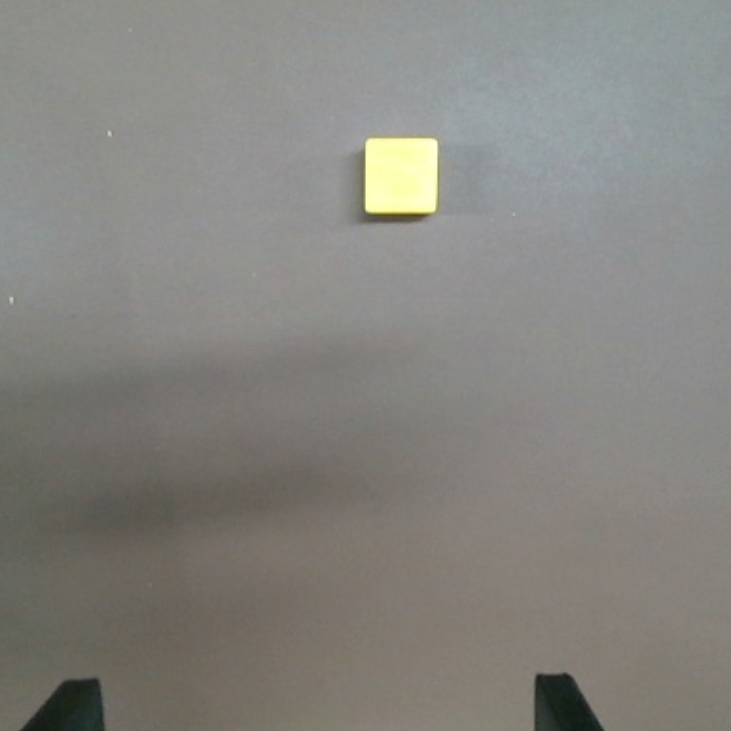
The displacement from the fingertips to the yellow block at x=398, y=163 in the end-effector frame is 0.04 metres to the right, 0.20 metres up and 0.37 metres forward.
